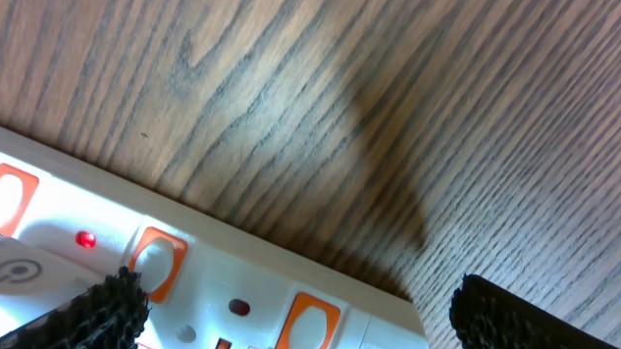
**Question:** Compute the depth of the small red light at (84, 238) in camera coordinates. [cm]
**Answer:** 10.1

**Question:** What's the camera depth reading for the surface at (72, 155)? [cm]
**Answer:** 12.3

**Question:** Say the depth of the surface at (177, 241). [cm]
**Answer:** 10.3

